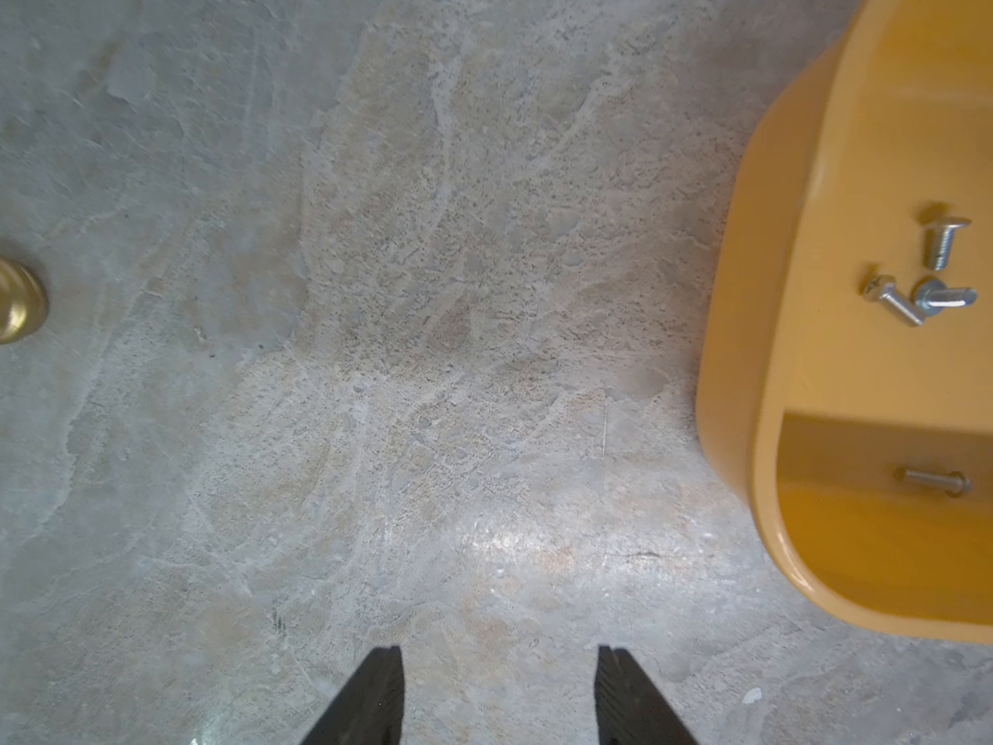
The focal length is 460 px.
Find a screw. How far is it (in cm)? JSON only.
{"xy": [880, 290], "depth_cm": 15.9}
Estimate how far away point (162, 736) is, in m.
0.201
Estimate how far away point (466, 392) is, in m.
0.172
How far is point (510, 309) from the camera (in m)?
0.166
